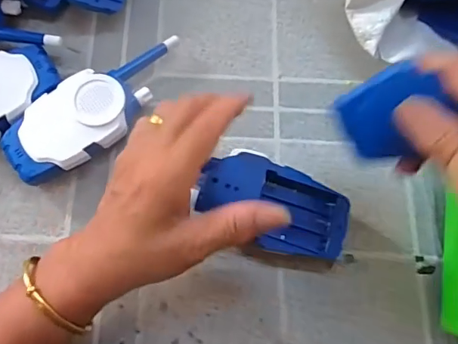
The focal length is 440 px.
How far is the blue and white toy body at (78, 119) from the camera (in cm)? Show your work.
Edge pixels: (2, 149), (179, 40)
Physical span: about 17.0 cm
Span in the image = sqrt((179 - 2)^2 + (149 - 40)^2) = 208 px
Distance = focal length * physical span / span in the image = 440 * 17.0 / 208 = 36.0 cm
